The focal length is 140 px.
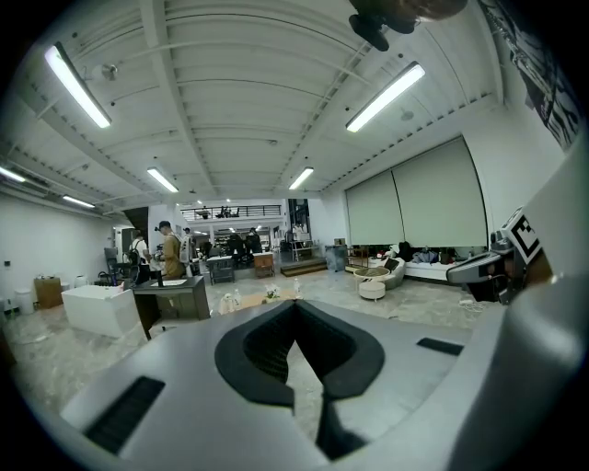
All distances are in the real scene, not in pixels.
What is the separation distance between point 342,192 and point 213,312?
468.3 centimetres

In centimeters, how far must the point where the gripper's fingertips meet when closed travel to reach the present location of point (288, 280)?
390.2

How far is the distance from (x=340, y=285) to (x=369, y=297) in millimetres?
942

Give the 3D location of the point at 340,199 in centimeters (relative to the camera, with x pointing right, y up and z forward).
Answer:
(157.8, 113.8, 438.4)

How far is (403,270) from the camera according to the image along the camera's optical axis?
2.256 meters

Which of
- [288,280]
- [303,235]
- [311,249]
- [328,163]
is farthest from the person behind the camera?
[311,249]

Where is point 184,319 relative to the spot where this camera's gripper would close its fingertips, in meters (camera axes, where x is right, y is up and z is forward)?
(-1.378, -1.037, 1.207)

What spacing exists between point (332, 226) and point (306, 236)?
1120 mm

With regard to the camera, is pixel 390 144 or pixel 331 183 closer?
pixel 390 144

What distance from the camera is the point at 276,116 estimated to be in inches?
64.12

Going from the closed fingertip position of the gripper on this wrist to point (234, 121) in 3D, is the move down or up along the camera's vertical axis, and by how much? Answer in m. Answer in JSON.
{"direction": "up", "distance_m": 1.668}

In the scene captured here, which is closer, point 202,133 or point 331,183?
point 202,133

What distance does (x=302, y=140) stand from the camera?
7.364 feet

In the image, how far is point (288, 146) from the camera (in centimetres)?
241.0

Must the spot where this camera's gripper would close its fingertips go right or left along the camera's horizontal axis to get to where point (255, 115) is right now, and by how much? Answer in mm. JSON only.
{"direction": "left", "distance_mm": 533}

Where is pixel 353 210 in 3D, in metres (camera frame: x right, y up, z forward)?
(1.920, 0.740, 4.161)

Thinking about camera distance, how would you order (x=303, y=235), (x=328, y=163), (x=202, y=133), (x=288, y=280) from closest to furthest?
(x=202, y=133)
(x=328, y=163)
(x=288, y=280)
(x=303, y=235)

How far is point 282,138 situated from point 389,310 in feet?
10.572

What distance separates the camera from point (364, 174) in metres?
3.381

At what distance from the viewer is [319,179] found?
4205mm

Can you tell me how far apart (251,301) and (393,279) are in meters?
2.441

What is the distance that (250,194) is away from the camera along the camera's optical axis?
4.460 metres

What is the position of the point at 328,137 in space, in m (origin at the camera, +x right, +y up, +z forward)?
(0.634, 1.748, 2.192)

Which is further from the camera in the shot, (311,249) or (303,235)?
(311,249)

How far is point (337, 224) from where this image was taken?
4.707 m

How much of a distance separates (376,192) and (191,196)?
548.0 cm

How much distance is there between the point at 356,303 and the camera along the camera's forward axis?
2.029 meters
